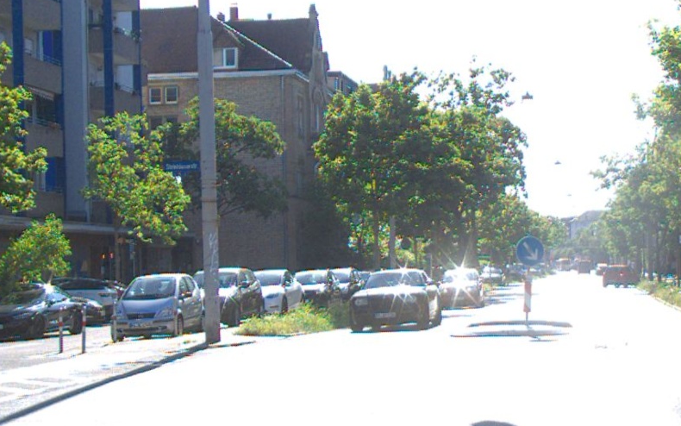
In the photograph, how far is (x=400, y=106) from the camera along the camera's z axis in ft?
165

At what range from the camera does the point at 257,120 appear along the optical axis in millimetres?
76708

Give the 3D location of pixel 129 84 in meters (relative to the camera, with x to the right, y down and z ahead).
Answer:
(-11.60, -6.70, 77.87)

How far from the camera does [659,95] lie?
1531 inches

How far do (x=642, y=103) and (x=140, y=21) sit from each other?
45.2m

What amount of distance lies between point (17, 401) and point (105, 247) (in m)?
56.8

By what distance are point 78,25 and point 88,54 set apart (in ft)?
4.76

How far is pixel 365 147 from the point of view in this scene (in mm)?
49894

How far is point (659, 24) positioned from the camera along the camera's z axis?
123 ft

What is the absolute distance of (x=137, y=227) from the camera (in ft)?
213

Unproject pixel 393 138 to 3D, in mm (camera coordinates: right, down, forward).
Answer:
(1945, -2580, 50796)

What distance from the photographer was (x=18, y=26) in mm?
60641

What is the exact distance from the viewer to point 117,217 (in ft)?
204

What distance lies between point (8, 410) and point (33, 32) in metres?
51.0

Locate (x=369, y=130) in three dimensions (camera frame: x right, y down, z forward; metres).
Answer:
(1.03, -2.74, 48.99)

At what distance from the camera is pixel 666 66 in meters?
39.1
